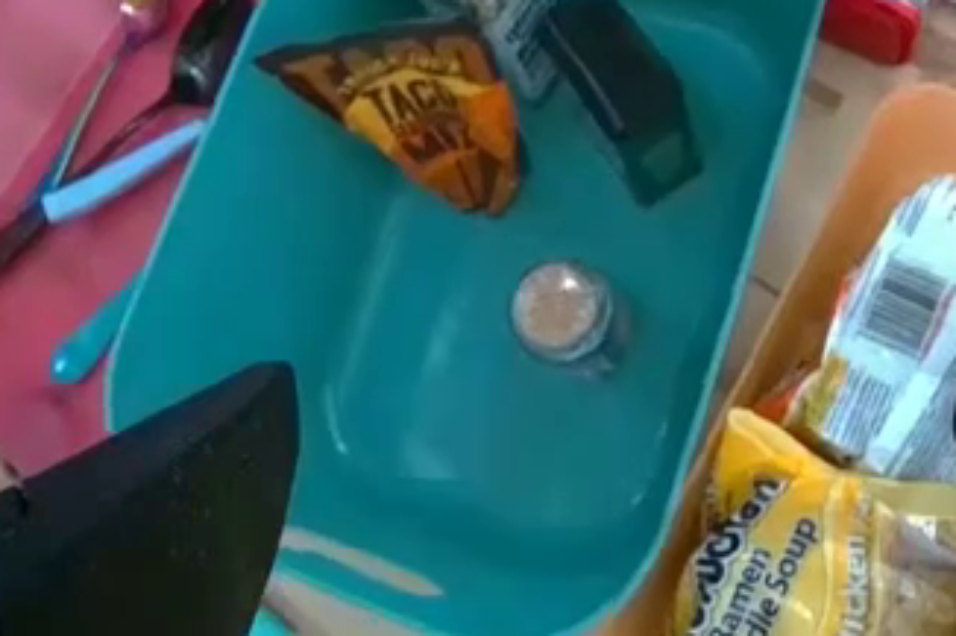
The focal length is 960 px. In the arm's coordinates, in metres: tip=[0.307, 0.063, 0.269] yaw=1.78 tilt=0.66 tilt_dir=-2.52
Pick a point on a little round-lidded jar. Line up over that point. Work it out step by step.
Little round-lidded jar: pixel (564, 315)
Where the gripper would land: (794, 457)
Offset right in the picture: about -0.083 m
Offset up in the picture: about 0.053 m
Picture right, in the arm's axes = (cos(yaw), sin(yaw)) = (cos(1.78), sin(1.78)) = (-0.208, 0.978)
Picture up, in the arm's axes = (-sin(yaw), cos(yaw)) = (-0.978, -0.208)
Move = offset right * picture right + offset up * picture up = -0.083 * (-0.208, 0.978) + 0.053 * (-0.978, -0.208) = (-0.035, -0.092) m
Goal = tip + move = (0.307, 0.063) + (-0.035, -0.092) = (0.272, -0.029) m
Distance to move = sqrt((-0.035)^2 + (-0.092)^2) = 0.098 m
Already lined up (within 0.02 m)? 0.098 >= 0.02, so no
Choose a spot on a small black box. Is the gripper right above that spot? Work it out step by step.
Small black box: pixel (620, 86)
Where the gripper would land: (794, 457)
Offset right in the picture: about -0.054 m
Offset up in the picture: about 0.131 m
Picture right, in the arm's axes = (cos(yaw), sin(yaw)) = (cos(1.78), sin(1.78)) = (-0.208, 0.978)
Picture up, in the arm's axes = (-sin(yaw), cos(yaw)) = (-0.978, -0.208)
Move = offset right * picture right + offset up * picture up = -0.054 * (-0.208, 0.978) + 0.131 * (-0.978, -0.208) = (-0.117, -0.080) m
Goal = tip + move = (0.307, 0.063) + (-0.117, -0.080) = (0.190, -0.017) m
Distance to move = sqrt((-0.117)^2 + (-0.080)^2) = 0.142 m
Lined up (within 0.02 m)? 0.142 >= 0.02, so no
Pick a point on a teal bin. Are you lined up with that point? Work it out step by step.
Teal bin: pixel (479, 285)
Where the gripper would land: (794, 457)
Offset right in the picture: about -0.133 m
Offset up in the picture: about 0.074 m
Picture right, in the arm's axes = (cos(yaw), sin(yaw)) = (cos(1.78), sin(1.78)) = (-0.208, 0.978)
Picture up, in the arm's axes = (-sin(yaw), cos(yaw)) = (-0.978, -0.208)
Move = offset right * picture right + offset up * picture up = -0.133 * (-0.208, 0.978) + 0.074 * (-0.978, -0.208) = (-0.045, -0.145) m
Goal = tip + move = (0.307, 0.063) + (-0.045, -0.145) = (0.262, -0.082) m
Distance to move = sqrt((-0.045)^2 + (-0.145)^2) = 0.152 m
Lined up (within 0.02 m)? 0.152 >= 0.02, so no
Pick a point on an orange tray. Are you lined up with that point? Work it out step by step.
Orange tray: pixel (916, 139)
Where the gripper would land: (794, 457)
Offset right in the picture: about 0.047 m
Offset up in the picture: about 0.113 m
Picture right, in the arm's axes = (cos(yaw), sin(yaw)) = (cos(1.78), sin(1.78)) = (-0.208, 0.978)
Picture up, in the arm's axes = (-sin(yaw), cos(yaw)) = (-0.978, -0.208)
Move = offset right * picture right + offset up * picture up = 0.047 * (-0.208, 0.978) + 0.113 * (-0.978, -0.208) = (-0.120, 0.022) m
Goal = tip + move = (0.307, 0.063) + (-0.120, 0.022) = (0.187, 0.085) m
Distance to move = sqrt((-0.120)^2 + 0.022^2) = 0.122 m
Lined up (within 0.02 m)? 0.122 >= 0.02, so no
